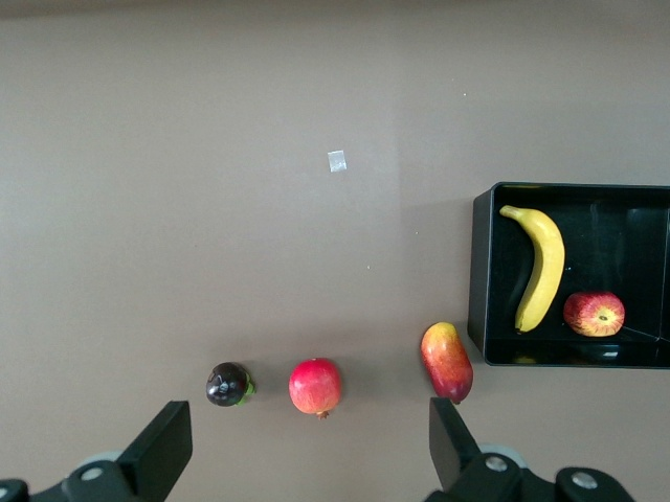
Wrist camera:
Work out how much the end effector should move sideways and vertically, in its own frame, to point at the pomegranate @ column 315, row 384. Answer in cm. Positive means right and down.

(-2.2, 15.4)

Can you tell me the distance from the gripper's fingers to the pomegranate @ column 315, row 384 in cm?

42.3

